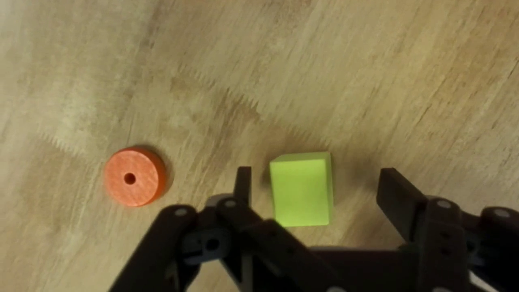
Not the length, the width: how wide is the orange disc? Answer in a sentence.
Side to side, the width of the orange disc is about 3.8cm.
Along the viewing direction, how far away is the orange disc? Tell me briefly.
The depth at the orange disc is 17.9cm.
